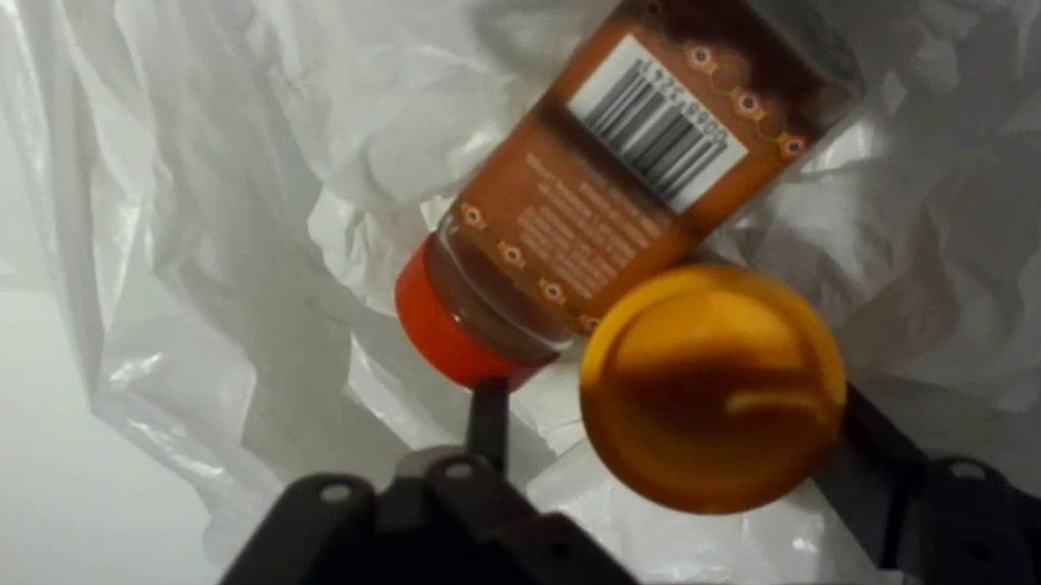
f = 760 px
When pixel columns are numbered from the left, which object has the smaller column index, the orange lid at 710,375 or the red cap at 452,350? the red cap
Rotate the picture so its right edge becomes the top. Is the orange lid at 710,375 now below or above the red cap at 452,350? above
